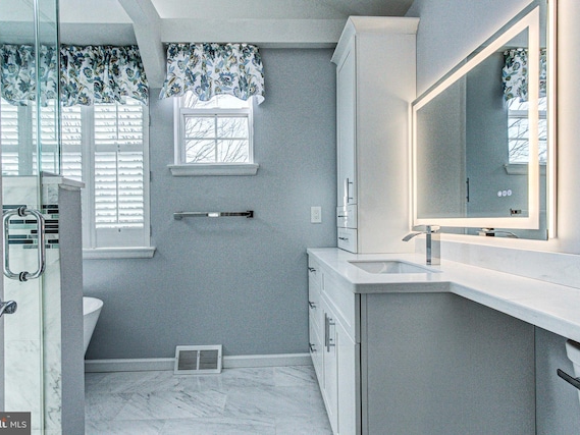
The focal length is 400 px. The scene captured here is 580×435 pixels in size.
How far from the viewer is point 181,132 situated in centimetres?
280

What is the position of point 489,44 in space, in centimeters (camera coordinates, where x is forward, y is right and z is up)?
(158, 79, 68)

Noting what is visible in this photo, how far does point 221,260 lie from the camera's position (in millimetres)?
2808

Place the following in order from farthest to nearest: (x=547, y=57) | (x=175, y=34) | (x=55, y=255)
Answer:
1. (x=175, y=34)
2. (x=55, y=255)
3. (x=547, y=57)

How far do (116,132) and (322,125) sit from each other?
1438 mm

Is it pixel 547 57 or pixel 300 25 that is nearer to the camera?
pixel 547 57

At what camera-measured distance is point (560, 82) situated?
1.21m

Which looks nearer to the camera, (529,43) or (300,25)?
(529,43)

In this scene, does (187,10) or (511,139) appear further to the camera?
(187,10)

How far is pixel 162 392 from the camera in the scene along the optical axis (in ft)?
8.01

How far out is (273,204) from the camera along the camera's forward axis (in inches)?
111

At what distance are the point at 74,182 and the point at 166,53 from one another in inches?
57.2

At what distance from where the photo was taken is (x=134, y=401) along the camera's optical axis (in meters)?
2.33

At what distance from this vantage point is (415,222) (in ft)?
7.57

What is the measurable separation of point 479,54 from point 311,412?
194 cm

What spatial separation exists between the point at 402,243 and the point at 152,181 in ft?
5.64

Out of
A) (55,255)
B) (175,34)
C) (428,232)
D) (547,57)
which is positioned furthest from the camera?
(175,34)

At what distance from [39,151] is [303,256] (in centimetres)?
180

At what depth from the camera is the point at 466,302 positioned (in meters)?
1.38

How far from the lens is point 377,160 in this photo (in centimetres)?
236

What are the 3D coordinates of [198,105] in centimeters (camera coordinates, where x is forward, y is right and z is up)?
(281, -65, 79)

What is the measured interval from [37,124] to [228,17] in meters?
1.88

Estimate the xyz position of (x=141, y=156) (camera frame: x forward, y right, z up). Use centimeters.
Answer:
(276, -104, 43)
